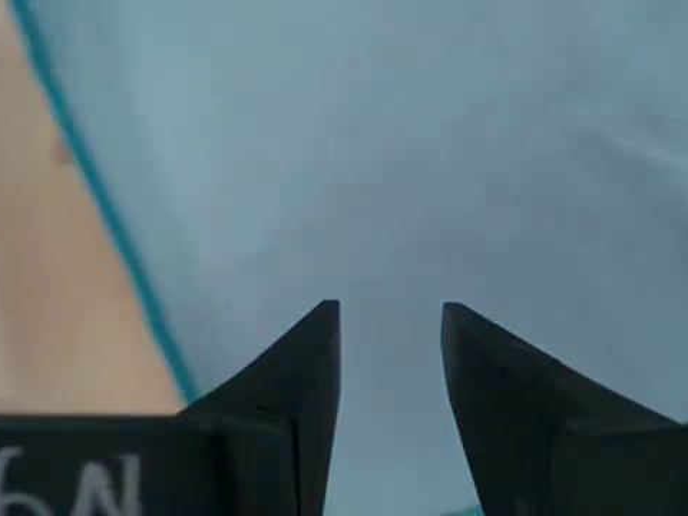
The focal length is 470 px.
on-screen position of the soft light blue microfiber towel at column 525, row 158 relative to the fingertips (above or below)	above
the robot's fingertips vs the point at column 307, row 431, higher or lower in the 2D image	higher
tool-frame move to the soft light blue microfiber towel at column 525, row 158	right: 4 cm, up: 4 cm, forward: 4 cm
